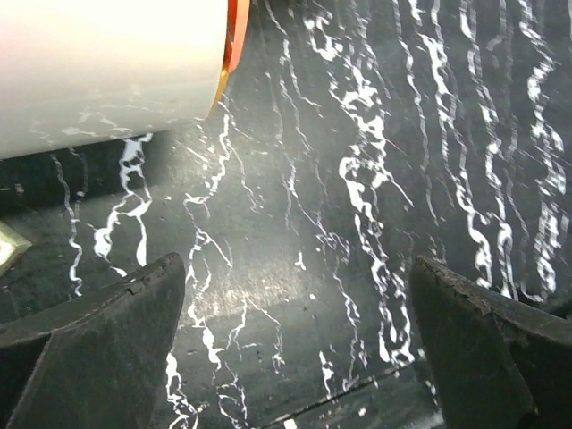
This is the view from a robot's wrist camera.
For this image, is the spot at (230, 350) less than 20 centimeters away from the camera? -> no
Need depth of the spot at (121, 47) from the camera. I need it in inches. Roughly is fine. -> 5 inches
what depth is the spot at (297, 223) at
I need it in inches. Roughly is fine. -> 14 inches
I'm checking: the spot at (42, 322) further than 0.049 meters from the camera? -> yes
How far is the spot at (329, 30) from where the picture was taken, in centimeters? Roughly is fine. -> 36 centimeters
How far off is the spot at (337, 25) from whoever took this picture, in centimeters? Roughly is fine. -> 36 centimeters
